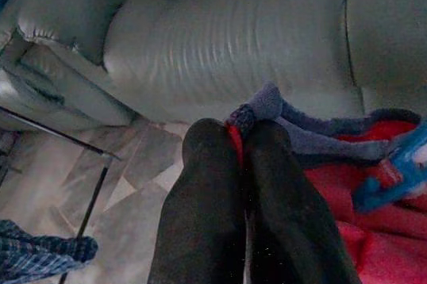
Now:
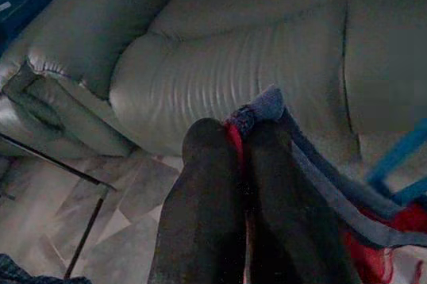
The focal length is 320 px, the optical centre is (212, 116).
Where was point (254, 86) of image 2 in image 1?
[252, 43]
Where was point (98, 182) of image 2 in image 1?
[101, 152]
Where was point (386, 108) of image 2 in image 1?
[392, 56]
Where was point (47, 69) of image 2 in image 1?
[37, 35]
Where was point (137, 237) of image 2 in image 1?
[143, 203]
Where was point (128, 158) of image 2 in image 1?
[130, 127]
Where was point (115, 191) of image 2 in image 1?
[119, 160]
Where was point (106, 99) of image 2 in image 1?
[101, 65]
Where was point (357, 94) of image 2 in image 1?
[361, 42]
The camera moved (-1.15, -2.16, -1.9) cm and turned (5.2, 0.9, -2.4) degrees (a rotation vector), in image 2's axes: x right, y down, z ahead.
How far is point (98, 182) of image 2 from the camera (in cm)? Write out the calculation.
Match in image 1: (101, 152)
Lens distortion: small
With the camera's turn undone = (101, 152) rotated by (-5.2, -0.9, 2.4) degrees = (92, 177)
Parallax in x = 92 - 98 = -6 px, too small to triangulate
Estimated depth ≈ 102.6 cm
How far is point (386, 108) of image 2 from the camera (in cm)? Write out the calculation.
Match in image 1: (392, 56)
Lens distortion: small
With the camera's turn undone = (392, 56) rotated by (-5.2, -0.9, 2.4) degrees = (385, 93)
Parallax in y = 93 - 108 = -15 px
Pixels from centre = 93 - 116 = -23 px
Depth = (focal length · move down - pixels from centre · move ahead) / parallax = (320 · (-2.16) - (-23) · (-1.9)) / (-15) = (-691.2 - 43.7) / (-15) = -734.9 / (-15) = 49.0 cm
